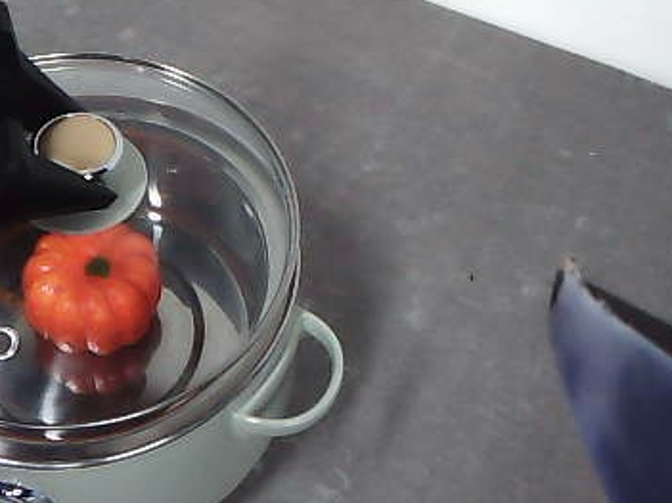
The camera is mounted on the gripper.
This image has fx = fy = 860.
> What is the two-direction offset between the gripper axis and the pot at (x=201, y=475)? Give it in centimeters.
2.5 cm left / 25.1 cm down
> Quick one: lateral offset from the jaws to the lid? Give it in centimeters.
1.8 cm left
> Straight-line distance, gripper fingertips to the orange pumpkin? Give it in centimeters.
roughly 36.7 cm
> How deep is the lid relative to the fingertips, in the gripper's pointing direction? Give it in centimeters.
roughly 36.6 cm
